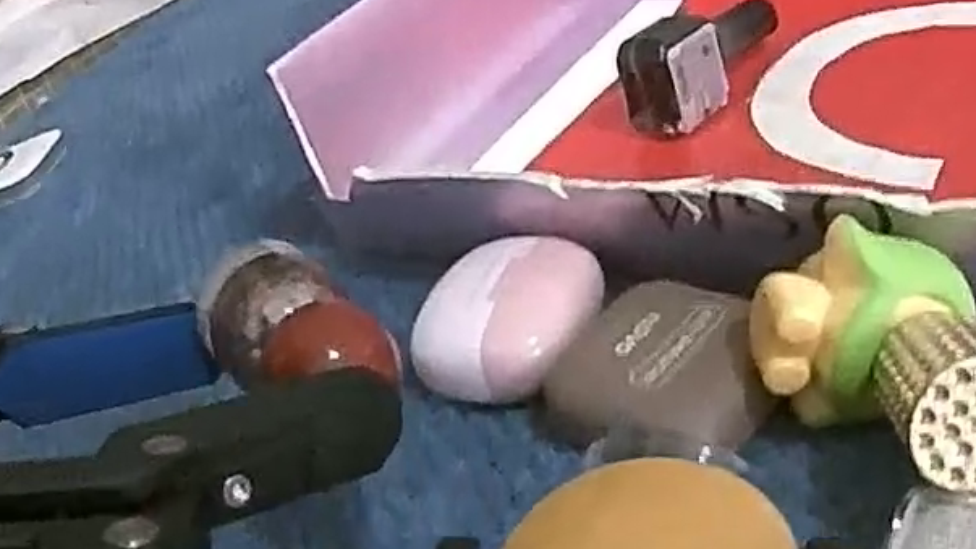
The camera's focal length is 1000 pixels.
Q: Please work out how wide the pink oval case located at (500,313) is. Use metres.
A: Around 0.051 metres.
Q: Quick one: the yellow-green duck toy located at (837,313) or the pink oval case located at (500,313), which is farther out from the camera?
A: The pink oval case.
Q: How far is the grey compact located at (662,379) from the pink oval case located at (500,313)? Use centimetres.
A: Around 4.9 centimetres.
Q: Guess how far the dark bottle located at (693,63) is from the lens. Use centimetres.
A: Around 33.0 centimetres.
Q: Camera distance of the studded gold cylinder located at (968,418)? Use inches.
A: Around 6.7 inches.
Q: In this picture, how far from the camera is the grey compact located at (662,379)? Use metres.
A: Around 0.216 metres.
